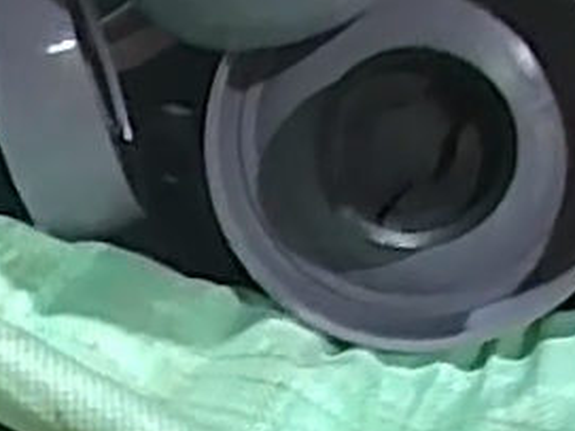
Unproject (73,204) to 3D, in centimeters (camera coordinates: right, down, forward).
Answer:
(-9.1, -0.5, 53.7)

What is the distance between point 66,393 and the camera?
0.376m

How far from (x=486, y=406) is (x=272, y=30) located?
156mm

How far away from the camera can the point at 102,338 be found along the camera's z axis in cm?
48.6

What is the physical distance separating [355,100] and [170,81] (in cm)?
17.9

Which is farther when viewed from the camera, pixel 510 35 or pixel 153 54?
pixel 153 54

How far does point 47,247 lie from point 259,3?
0.141 metres

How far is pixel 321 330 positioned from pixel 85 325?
9.3cm

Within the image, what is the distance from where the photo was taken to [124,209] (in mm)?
546

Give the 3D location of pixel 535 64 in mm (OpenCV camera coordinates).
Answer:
(94, -58, 503)

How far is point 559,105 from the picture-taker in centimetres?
51.3

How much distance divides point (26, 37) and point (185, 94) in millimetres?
153

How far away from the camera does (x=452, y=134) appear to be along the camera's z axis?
498mm

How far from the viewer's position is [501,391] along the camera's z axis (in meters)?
0.477

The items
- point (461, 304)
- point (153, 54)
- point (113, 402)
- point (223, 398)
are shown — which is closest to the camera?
point (113, 402)

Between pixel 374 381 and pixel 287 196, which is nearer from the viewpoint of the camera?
pixel 374 381

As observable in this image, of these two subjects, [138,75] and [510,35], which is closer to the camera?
[510,35]

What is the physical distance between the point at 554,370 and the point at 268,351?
10.5cm

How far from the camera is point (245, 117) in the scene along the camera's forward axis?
0.539m

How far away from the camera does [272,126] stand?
0.540m

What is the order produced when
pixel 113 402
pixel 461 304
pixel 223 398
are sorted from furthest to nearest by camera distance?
pixel 461 304
pixel 223 398
pixel 113 402

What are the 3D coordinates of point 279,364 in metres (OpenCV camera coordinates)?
(-0.003, 0.056, 0.483)

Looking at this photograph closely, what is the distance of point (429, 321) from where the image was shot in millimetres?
525
